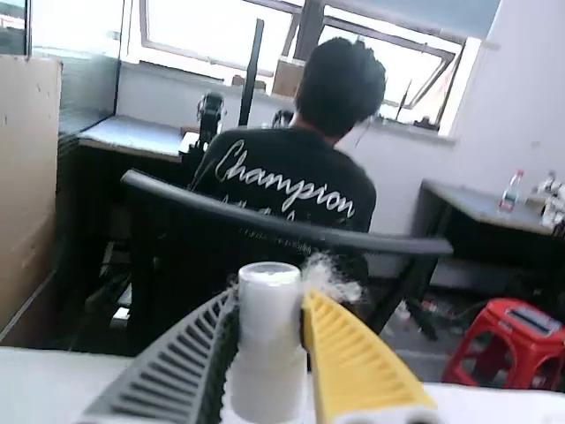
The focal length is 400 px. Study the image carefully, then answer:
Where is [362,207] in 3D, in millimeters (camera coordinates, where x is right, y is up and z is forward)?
(179, 13, 905)

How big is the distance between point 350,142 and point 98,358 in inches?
84.43

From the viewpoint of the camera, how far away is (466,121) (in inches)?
97.85

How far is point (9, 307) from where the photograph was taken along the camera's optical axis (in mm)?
1238

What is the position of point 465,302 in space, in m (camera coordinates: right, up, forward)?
(1.284, -0.633, 2.823)

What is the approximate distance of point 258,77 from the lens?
2278 mm

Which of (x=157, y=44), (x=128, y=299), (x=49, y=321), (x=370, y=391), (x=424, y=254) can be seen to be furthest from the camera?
(x=157, y=44)

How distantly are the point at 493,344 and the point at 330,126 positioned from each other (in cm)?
154.9

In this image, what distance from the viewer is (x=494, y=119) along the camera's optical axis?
250.1 centimetres

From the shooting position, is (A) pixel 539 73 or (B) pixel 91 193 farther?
(A) pixel 539 73

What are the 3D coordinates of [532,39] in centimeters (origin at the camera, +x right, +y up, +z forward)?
(148.2, 103.3, 236.6)

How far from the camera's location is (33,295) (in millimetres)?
1385

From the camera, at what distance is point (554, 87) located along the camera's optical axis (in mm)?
2468

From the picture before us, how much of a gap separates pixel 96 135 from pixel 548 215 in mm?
2321

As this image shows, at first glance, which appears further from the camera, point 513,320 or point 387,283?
point 513,320

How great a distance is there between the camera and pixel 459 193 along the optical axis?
2.397 metres

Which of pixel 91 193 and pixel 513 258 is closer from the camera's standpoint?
pixel 91 193

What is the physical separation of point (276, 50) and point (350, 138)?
2.209 feet

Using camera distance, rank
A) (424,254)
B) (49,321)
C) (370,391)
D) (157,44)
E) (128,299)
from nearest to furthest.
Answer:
(370,391) → (424,254) → (128,299) → (49,321) → (157,44)

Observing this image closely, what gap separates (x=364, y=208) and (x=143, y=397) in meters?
0.859

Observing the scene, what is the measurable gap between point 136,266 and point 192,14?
197.2cm

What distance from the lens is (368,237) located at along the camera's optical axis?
0.540m

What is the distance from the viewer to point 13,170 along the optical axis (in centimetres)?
114.2
